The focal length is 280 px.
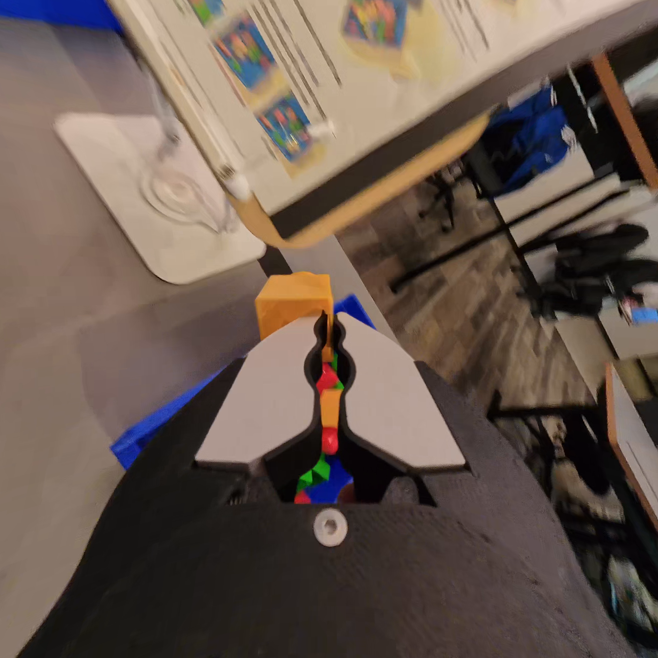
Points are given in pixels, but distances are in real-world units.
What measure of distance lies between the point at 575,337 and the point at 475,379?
2976mm

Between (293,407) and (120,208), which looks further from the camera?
(120,208)

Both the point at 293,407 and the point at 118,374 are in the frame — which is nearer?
the point at 293,407

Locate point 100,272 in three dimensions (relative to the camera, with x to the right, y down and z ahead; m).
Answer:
(-0.244, -0.060, 0.301)

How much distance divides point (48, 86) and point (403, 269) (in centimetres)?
196.1

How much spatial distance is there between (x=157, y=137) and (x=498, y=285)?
11.566 ft

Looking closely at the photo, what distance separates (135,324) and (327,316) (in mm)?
279

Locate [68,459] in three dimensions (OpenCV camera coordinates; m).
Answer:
(-0.228, 0.115, 0.247)

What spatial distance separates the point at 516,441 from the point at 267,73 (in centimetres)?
293.2

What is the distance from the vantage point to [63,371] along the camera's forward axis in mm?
262

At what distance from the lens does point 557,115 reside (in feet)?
6.780

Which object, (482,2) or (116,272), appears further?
(116,272)

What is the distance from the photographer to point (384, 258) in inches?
77.58

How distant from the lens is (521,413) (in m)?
2.016

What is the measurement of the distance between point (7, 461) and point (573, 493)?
148.65 inches

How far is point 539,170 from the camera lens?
222.7 centimetres

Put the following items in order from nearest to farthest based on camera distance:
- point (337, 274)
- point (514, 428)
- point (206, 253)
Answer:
point (206, 253) → point (337, 274) → point (514, 428)

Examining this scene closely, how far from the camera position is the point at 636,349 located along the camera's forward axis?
4024 mm

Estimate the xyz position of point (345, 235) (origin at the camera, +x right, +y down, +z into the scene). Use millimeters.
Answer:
(104, -587, 1777)

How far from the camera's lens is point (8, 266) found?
0.854 ft

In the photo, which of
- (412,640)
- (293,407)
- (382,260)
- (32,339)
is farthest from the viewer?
(382,260)

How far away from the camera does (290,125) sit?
0.762ft

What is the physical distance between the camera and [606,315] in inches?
154.02
